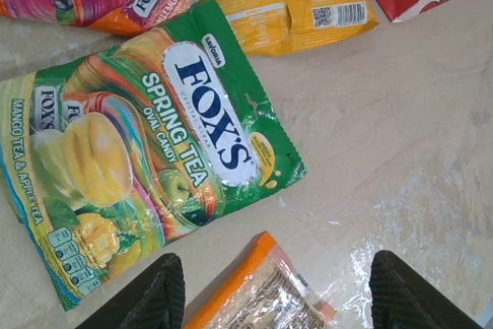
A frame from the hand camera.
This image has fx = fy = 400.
Q: What distance separates the green packet at column 145, row 157 from the camera in cm?
A: 22.6 cm
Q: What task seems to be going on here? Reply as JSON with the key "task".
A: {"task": "picking up or sorting packaged snacks and sweets"}
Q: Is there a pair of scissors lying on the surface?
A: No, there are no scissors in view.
Q: 38 cm of clearance, enough for the green packet at column 145, row 157? Write 1 for yes and 0 for no.
A: 1
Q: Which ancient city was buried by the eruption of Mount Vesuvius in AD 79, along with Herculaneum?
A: Pompeii
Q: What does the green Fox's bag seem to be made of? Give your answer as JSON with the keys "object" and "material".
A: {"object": "green Fox's bag", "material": "thin, glossy plastic film"}
